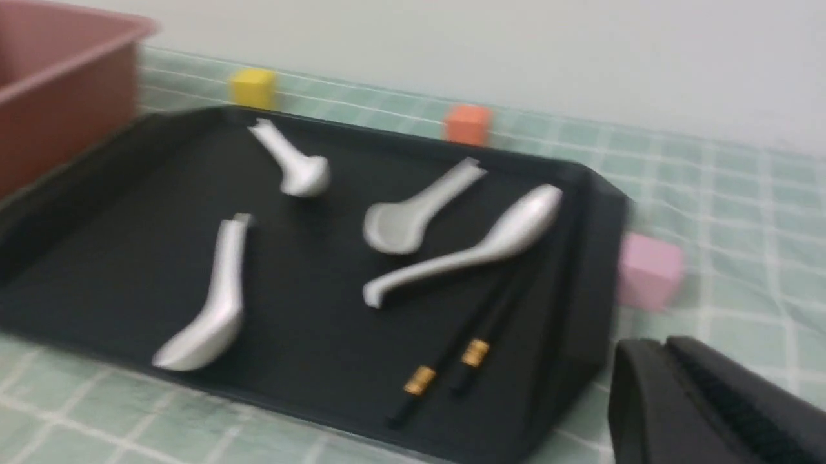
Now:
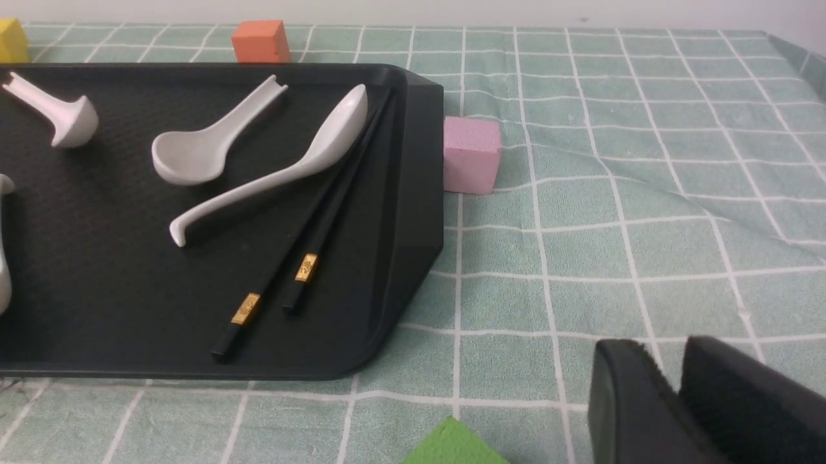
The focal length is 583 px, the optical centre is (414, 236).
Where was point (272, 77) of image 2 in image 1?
[471, 160]
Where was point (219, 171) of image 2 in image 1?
[415, 245]
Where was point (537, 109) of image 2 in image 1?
[721, 234]
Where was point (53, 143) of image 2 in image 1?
[285, 189]
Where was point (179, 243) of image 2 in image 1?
[373, 306]
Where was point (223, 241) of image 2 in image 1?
[408, 310]
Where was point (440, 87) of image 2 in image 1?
[626, 200]
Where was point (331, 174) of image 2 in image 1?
[507, 264]
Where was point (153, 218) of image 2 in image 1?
[355, 275]
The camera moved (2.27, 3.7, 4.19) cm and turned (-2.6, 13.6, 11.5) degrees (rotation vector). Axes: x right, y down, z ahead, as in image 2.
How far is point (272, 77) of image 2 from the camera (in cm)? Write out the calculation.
Match in image 1: (471, 160)
Lens distortion: small
Corrected for the turn = (471, 160) rotated by (2.6, -13.6, -11.5) degrees = (313, 136)
Disparity in y = 136 - 77 = 59 px
Pixels from centre = 136 - 236 = -100 px
Depth = (focal length × move down - pixels from centre × move ahead) / disparity = (583 × 3.7 - (-100) × 4.19) / 59 = (2157.1 - (-419)) / 59 = 2576.1 / 59 = 43.7 cm
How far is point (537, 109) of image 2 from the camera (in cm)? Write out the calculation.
Match in image 1: (721, 234)
Lens distortion: small
Corrected for the turn = (721, 234) rotated by (2.6, -13.6, -11.5) degrees = (554, 166)
Disparity in y = 166 - 109 = 57 px
Pixels from centre = 166 - 236 = -70 px
Depth = (focal length × move down - pixels from centre × move ahead) / disparity = (583 × 3.7 - (-70) × 4.19) / 57 = (2157.1 - (-293.3)) / 57 = 2450.4 / 57 = 43.0 cm
